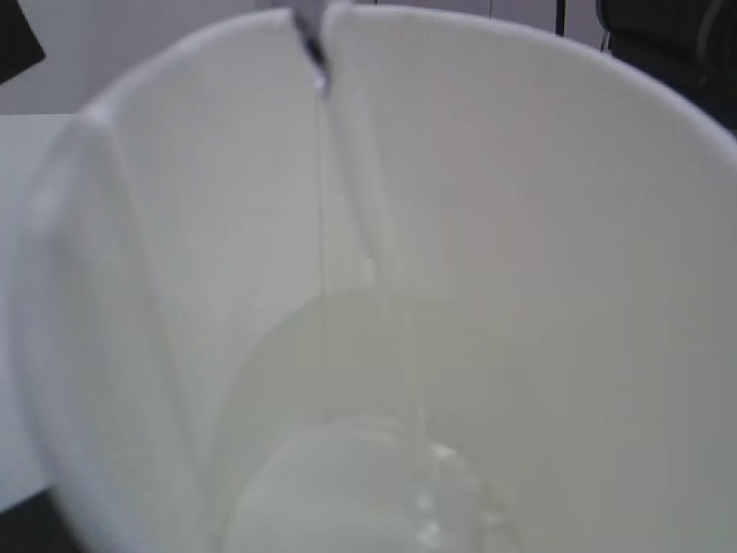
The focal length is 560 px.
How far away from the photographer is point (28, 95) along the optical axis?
61.1cm
